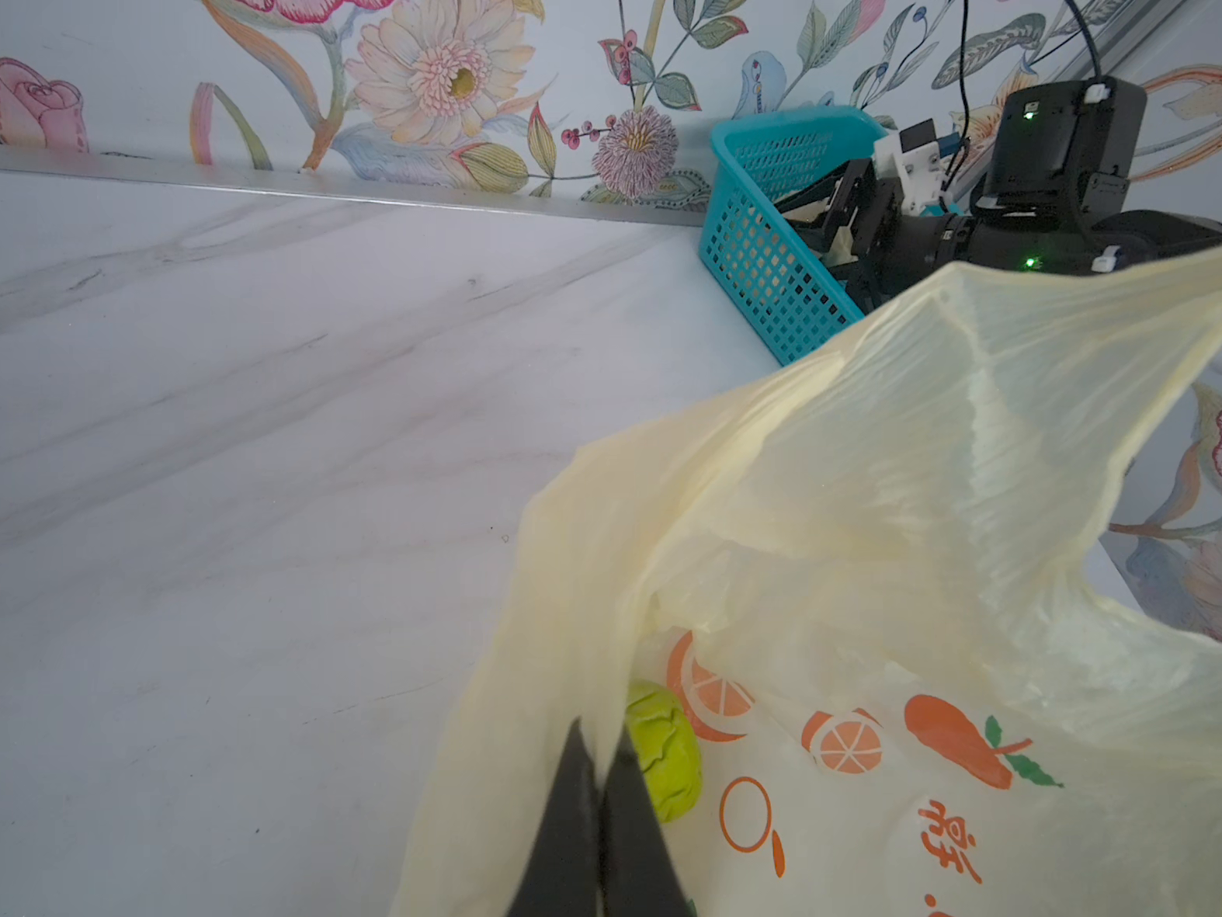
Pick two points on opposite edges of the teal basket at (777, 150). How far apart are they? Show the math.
Real size: about 23.2 cm
Opposite edges: (774, 355), (801, 109)
Size in pixels = sqrt((801 - 774)^2 + (355 - 109)^2) = 247 px
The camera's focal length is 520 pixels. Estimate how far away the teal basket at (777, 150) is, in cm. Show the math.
Depth = focal length * real size / size in pixels = 520 * 23.2 / 247 = 48.8 cm
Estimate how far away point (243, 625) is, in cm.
26.6
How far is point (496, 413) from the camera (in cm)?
36.8
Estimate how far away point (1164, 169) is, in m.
0.530
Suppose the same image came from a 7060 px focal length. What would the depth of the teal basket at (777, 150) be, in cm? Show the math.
Depth = focal length * real size / size in pixels = 7060 * 23.2 / 247 = 663.1 cm
